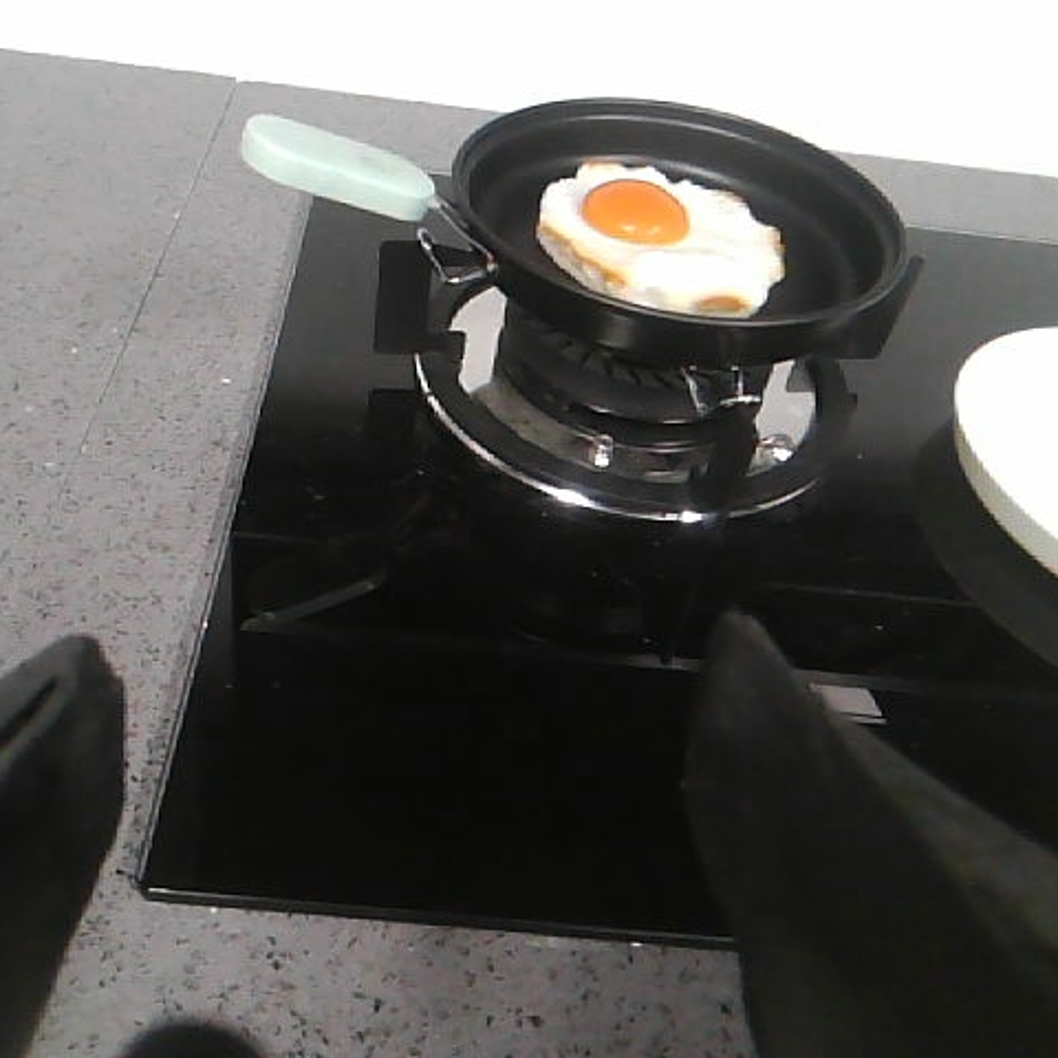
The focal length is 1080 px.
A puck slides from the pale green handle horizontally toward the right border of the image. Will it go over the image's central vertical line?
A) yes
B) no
A
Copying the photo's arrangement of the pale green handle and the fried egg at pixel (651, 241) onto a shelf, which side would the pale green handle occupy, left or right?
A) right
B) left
B
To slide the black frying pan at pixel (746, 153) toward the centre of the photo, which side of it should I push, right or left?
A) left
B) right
B
